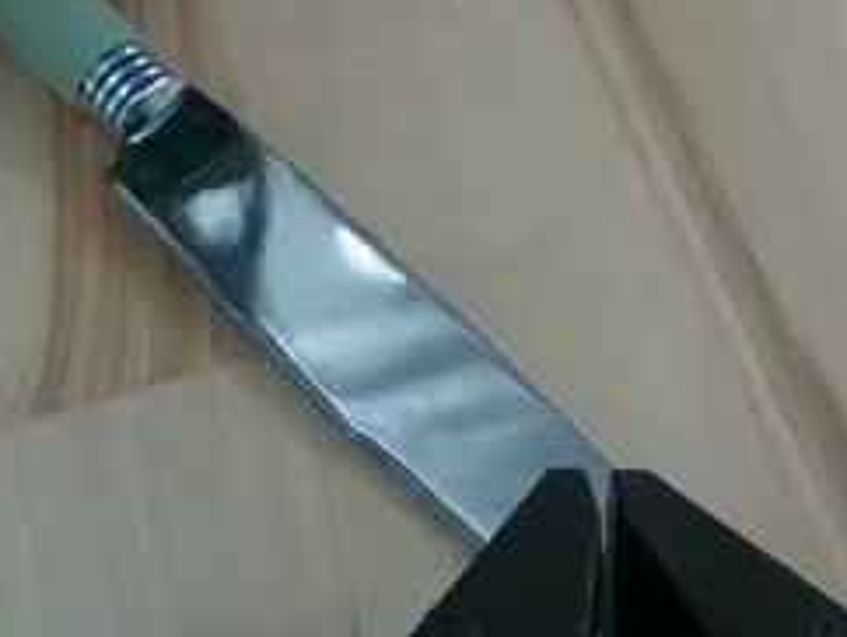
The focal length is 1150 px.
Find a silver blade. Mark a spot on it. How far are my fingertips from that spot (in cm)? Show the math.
Where the fingertips would meet: at (619, 533), depth ≈ 10.9 cm
Silver blade: at (428, 397), depth ≈ 13.4 cm
Forward = object depth − fingertip depth = 13.4 − 10.9 = 2.5 cm
Right of the fingertips ≈ -2.0 cm
Down from the fingertips ≈ -1.2 cm
Straight-line distance = √(forward² + right² + down²) = √(2.5² + (-2.0)² + (-1.2)²) = 3.4 cm
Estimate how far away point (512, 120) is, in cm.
15.4
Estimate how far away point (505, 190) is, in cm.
14.9
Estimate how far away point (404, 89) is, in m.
0.156
